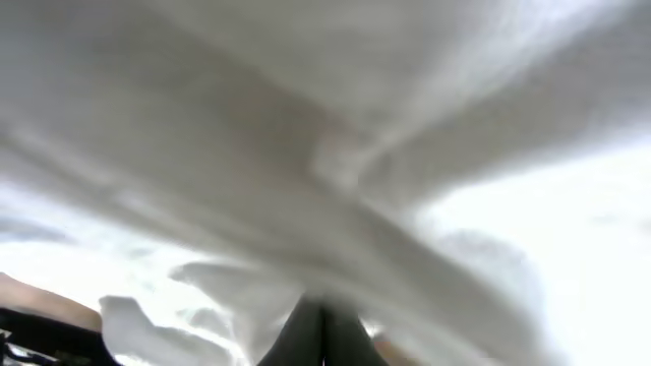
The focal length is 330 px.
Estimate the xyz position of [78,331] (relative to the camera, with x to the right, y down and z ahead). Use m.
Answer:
(-0.254, 0.157, 0.340)

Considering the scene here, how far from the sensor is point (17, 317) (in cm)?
35.5

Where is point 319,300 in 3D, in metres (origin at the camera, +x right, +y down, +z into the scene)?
(-0.001, 0.029, 0.082)

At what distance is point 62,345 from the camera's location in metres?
0.337

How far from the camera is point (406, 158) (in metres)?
0.062

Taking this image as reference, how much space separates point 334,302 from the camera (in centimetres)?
8.1

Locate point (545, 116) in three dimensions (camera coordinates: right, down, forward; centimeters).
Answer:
(3.2, -1.0, 4.8)

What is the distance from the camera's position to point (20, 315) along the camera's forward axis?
356 millimetres

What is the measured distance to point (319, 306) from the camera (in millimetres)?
78

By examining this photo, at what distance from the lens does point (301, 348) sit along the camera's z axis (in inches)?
2.35

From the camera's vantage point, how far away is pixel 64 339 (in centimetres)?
33.9

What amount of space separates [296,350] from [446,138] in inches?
1.80

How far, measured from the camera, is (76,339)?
0.337 meters
